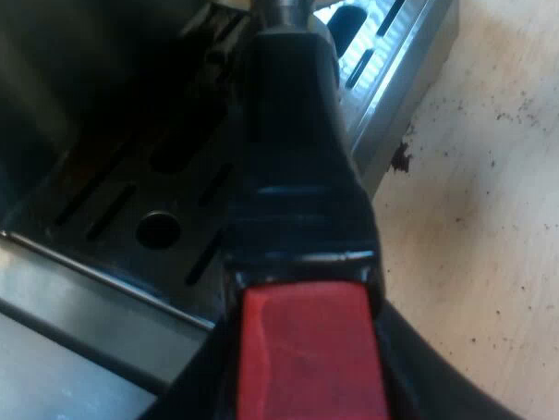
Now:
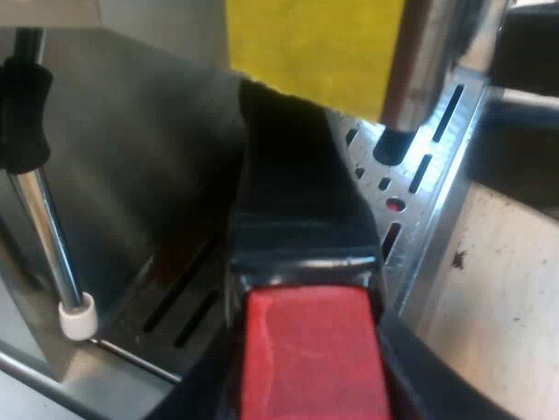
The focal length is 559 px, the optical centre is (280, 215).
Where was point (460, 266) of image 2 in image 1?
[405, 170]
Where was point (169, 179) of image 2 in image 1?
[77, 65]
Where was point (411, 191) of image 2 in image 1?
[348, 86]
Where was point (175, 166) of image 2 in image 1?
[83, 52]
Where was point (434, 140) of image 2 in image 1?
[378, 34]
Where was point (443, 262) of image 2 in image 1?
[376, 157]
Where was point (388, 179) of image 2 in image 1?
hidden
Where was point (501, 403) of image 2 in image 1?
[434, 299]
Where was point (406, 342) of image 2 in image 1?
on the gripper
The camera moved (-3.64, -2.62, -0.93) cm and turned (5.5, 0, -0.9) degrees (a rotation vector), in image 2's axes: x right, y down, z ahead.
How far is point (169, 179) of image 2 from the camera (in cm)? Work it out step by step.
In image 1: (77, 65)
Lens distortion: small
Without the rotation = (77, 65) rotated by (-5.5, 0, 0.9) degrees = (83, 118)
Parallax in x = 83 - 169 = -86 px
Pixels from centre = 83 - 280 = -197 px
Depth = (focal length · move right - pixels from centre · move ahead) / parallax = (559 · (-3.64) - (-197) · (-0.93)) / (-86) = (-2034.76 - 183.21) / (-86) = -2217.97 / (-86) = 25.8 cm
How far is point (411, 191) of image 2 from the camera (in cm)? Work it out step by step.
In image 1: (348, 86)
Lens distortion: small
Without the rotation = (348, 86) rotated by (-5.5, 0, 0.9) degrees = (348, 143)
Parallax in x = 348 - 411 = -63 px
Pixels from centre = 348 - 280 = 68 px
Depth = (focal length · move right - pixels from centre · move ahead) / parallax = (559 · (-3.64) - 68 · (-0.93)) / (-63) = (-2034.76 - (-63.24)) / (-63) = -1971.52 / (-63) = 31.3 cm
